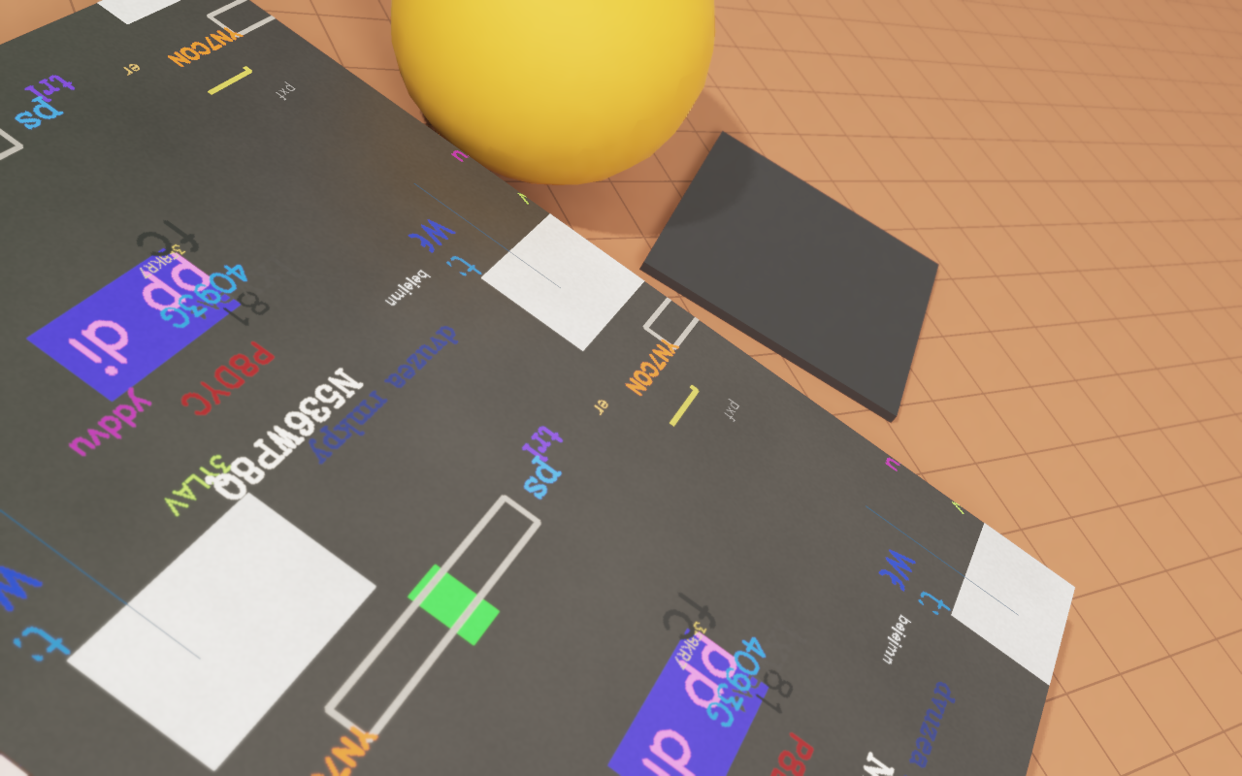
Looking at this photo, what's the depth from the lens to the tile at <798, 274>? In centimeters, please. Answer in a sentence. The tile at <798, 274> has a depth from the camera of 30.1 cm.
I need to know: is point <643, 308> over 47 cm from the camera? No
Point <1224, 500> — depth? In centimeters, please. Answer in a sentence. The camera depth at point <1224, 500> is 31.9 cm.
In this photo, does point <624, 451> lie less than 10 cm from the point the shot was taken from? No
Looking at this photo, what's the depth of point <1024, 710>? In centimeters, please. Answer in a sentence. Point <1024, 710> has a depth from the camera of 22.1 cm.
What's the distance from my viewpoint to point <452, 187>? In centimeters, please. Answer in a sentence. The distance from the camera to point <452, 187> is 24.6 cm.
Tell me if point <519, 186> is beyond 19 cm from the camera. Yes
